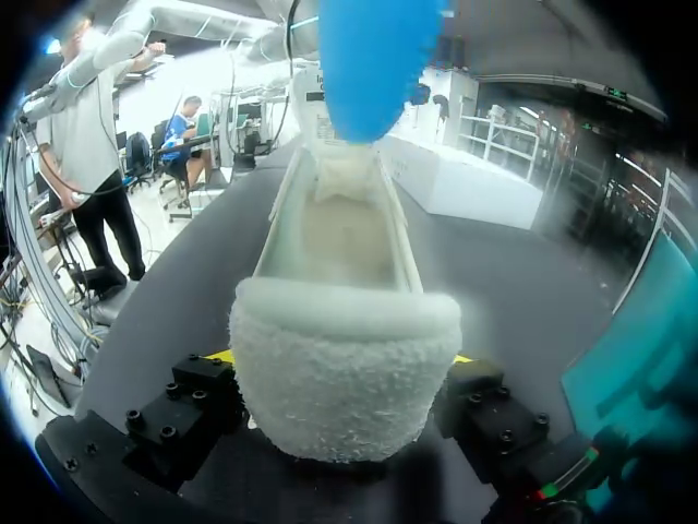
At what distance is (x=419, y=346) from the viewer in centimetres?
4.9

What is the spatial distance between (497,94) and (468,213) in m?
5.173

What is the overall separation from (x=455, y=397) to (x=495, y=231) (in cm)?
38.4

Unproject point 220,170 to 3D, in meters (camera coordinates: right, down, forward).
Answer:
(-1.053, -0.801, 1.688)

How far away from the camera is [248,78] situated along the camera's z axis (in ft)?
4.140

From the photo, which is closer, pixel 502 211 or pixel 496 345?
pixel 496 345

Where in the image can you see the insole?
(376,60)

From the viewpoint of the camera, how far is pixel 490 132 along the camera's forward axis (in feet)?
9.332

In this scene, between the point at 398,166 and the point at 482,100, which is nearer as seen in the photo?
the point at 398,166

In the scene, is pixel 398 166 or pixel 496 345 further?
pixel 398 166

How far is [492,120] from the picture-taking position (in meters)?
2.681

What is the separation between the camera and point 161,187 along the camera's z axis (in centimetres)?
265.7

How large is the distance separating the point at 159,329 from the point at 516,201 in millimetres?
570

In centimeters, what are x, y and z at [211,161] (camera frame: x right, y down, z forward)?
(-127.3, -99.1, 181.7)

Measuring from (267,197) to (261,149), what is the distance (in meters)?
3.145

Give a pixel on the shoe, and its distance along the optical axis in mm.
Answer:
(344, 394), 48 mm

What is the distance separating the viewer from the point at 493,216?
374 millimetres

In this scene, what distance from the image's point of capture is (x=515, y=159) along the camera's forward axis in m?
2.735

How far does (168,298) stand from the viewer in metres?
0.163
